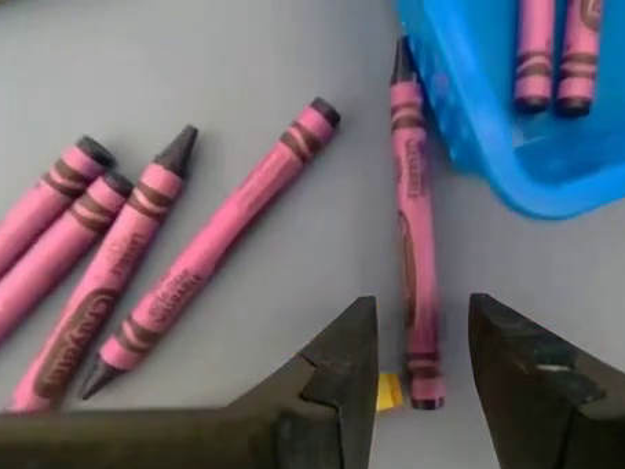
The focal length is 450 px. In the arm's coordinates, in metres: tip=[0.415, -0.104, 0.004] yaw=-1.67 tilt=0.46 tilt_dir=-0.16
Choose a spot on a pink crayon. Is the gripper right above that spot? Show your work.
Pink crayon: pixel (130, 344)
Going straight down, the gripper lands at: (420, 321)
Error right in the image ≈ -0.069 m
Error up in the image ≈ -0.006 m
Image right, in the arm's axes = (cos(yaw), sin(yaw)) = (cos(-1.67), sin(-1.67)) = (-0.099, -0.995)
Image up, in the arm's axes = (-sin(yaw), cos(yaw)) = (0.995, -0.099)
Move = error right · image right + error up · image up = -0.069 · (-0.099, -0.995) + (-0.006) · (0.995, -0.099) = (0.001, 0.069) m
Goal = tip + move = (0.415, -0.104) + (0.001, 0.069) = (0.416, -0.035) m
Distance to move = √(0.001² + 0.069²) = 0.069 m
Lined up (within 0.02 m)? 0.069 ≥ 0.02, so no
